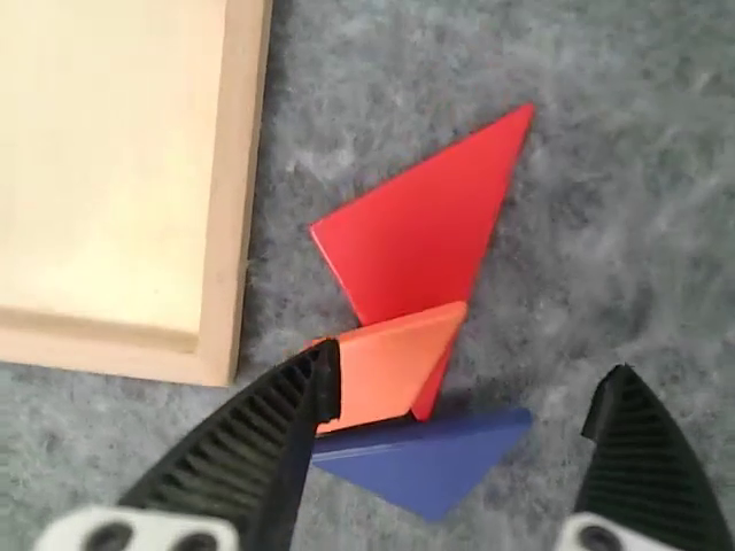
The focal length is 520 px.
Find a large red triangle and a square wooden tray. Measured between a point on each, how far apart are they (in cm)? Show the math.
Large red triangle: pixel (404, 247), depth: about 14.7 cm
Square wooden tray: pixel (131, 98), depth: about 14.3 cm
Gap in the image plane: about 8.6 cm
Depth gap = 14.7 - 14.3 = 0.4 cm
Distance = sqrt(gap in the image plane^2 + depth gap^2) = sqrt(8.6^2 + 0.4^2) = 8.6 cm
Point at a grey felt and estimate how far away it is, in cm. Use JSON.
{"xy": [609, 266], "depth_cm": 15.1}
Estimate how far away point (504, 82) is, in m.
0.144
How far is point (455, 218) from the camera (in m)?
0.146
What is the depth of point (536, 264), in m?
0.152
